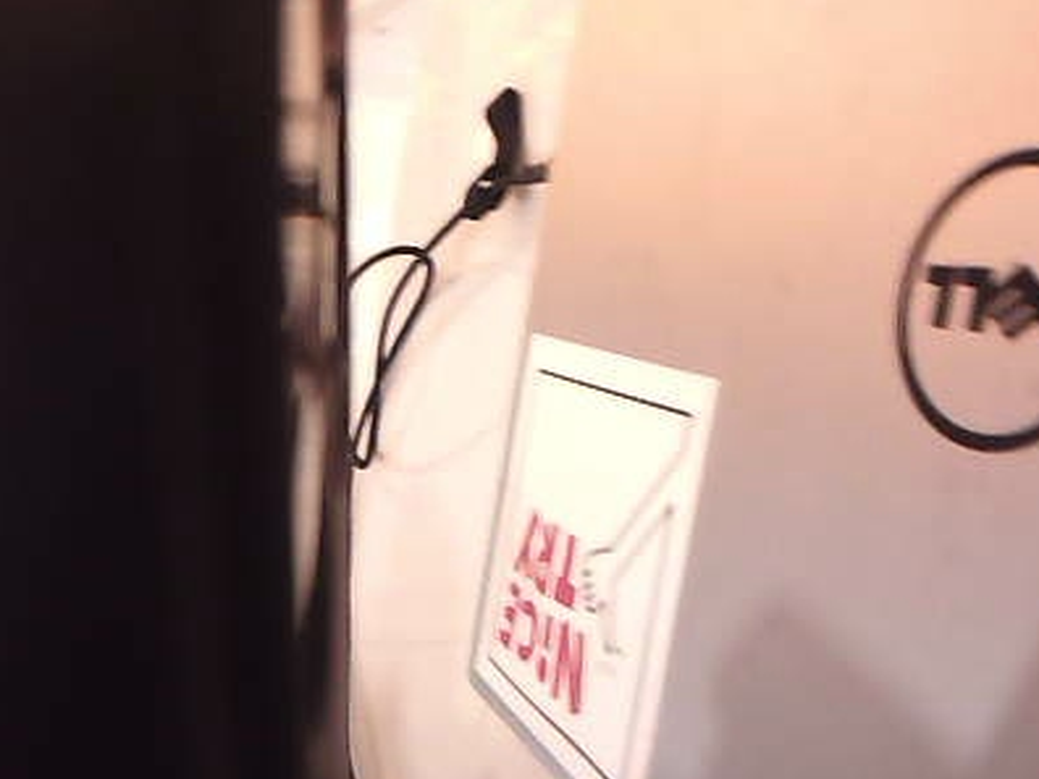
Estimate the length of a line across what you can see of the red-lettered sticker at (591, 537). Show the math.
Actual size ≈ 9.2 cm
Edges: (548, 761), (626, 356)
Size in pixels = √((626 − 548)² + (761 − 356)²) = 412 px
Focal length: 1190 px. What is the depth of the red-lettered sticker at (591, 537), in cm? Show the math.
Distance from the camera = focal length × actual size ÷ size in pixels = 1190 × 9.2 ÷ 412 = 26.6 cm
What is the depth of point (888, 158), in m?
0.184
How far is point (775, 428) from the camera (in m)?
0.203
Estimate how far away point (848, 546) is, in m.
0.182
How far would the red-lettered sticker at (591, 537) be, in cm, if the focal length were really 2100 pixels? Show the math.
Distance from the camera = focal length × actual size ÷ size in pixels = 2100 × 9.2 ÷ 412 = 46.9 cm
